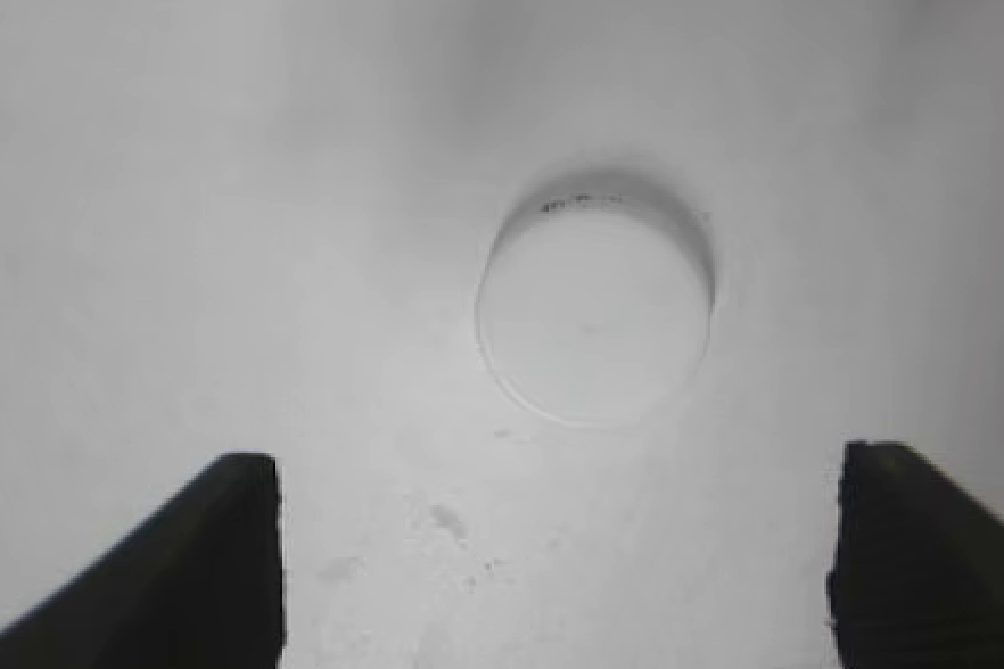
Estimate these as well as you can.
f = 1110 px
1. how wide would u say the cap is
4.2 cm or so.
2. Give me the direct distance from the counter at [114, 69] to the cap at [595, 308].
They're about 9.1 cm apart.
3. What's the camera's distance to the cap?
Around 19.6 cm.
